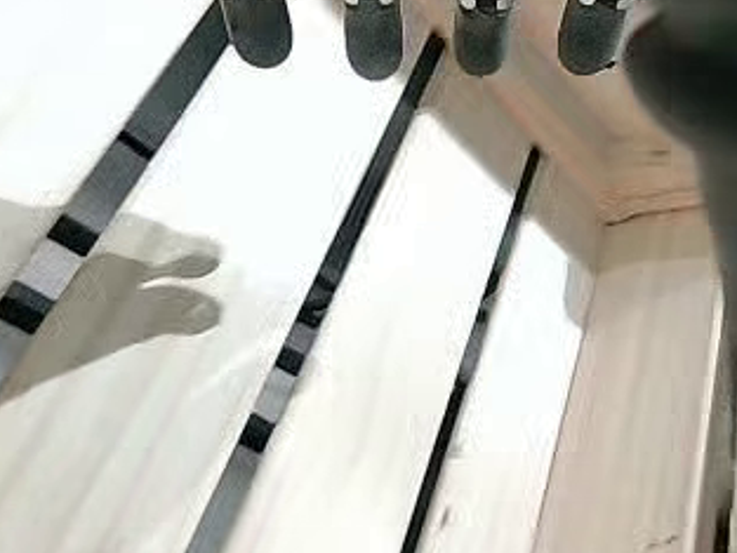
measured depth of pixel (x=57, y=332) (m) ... 0.171
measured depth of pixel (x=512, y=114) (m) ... 0.297
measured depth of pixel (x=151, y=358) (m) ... 0.185
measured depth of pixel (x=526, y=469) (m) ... 0.275
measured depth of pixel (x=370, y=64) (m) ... 0.171
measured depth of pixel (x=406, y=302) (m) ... 0.248
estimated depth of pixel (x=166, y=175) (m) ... 0.193
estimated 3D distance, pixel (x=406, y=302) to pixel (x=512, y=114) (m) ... 0.101
